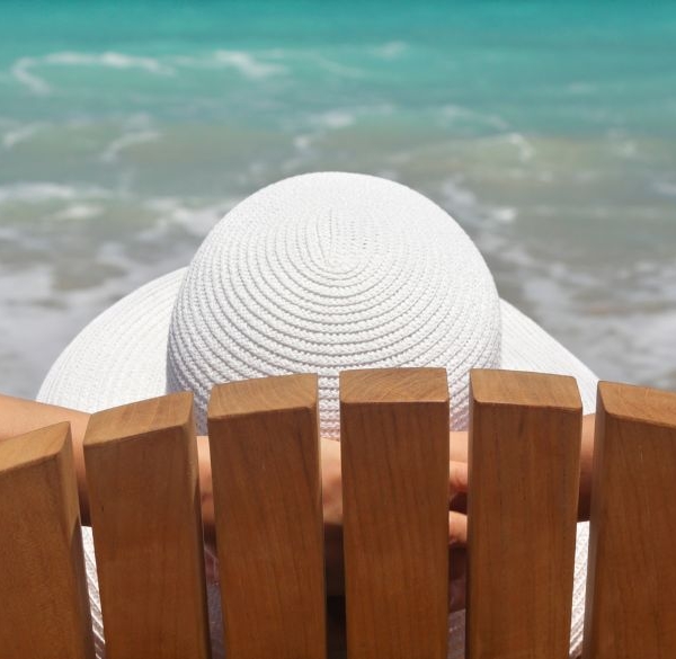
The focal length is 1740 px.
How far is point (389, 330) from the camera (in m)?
0.932
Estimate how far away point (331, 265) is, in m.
0.942
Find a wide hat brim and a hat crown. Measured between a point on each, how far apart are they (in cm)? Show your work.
Wide hat brim: at (145, 331), depth ~ 113.9 cm
Hat crown: at (334, 292), depth ~ 93.6 cm
Gap in the image plane ~ 12.6 cm
Depth gap = 113.9 - 93.6 = 20.3 cm
Total distance = sqrt(gap in the image plane**2 + depth gap**2) = sqrt(12.6**2 + 20.3**2) = 23.9 cm
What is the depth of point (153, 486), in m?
0.717
